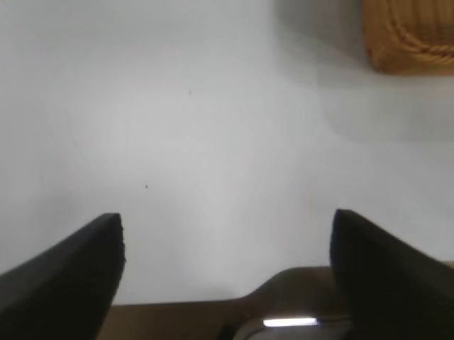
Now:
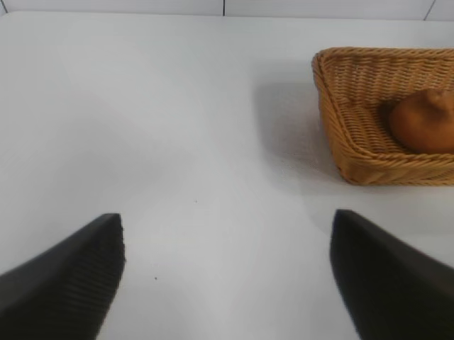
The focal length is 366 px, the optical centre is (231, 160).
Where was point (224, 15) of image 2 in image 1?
out of view
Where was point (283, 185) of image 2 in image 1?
[298, 72]
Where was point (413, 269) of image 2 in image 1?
on the gripper
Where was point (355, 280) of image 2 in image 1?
on the gripper
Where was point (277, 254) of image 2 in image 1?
[284, 159]
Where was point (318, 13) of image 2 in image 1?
out of view
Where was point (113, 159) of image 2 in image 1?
[85, 30]
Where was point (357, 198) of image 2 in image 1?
[385, 92]
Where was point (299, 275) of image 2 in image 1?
[306, 183]
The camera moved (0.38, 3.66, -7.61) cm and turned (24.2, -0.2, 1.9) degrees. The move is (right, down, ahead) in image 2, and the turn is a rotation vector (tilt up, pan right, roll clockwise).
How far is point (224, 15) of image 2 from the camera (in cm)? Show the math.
Match in image 1: out of view, so can't triangulate
Depth ≈ 69.7 cm
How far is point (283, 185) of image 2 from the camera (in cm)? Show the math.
Match in image 1: (298, 72)
Lens distortion: small
Corrected for the turn = (298, 72) rotated by (-24.2, 0.2, -1.9) degrees = (298, 227)
Disparity in y = 227 - 185 = 42 px
Pixels from centre = 227 - 160 = 67 px
Depth = (focal length · move down - pixels from centre · move ahead) / disparity = (366 · 3.66 - 67 · (-7.61)) / 42 = (1339.56 - (-509.87)) / 42 = 1849.43 / 42 = 44.0 cm
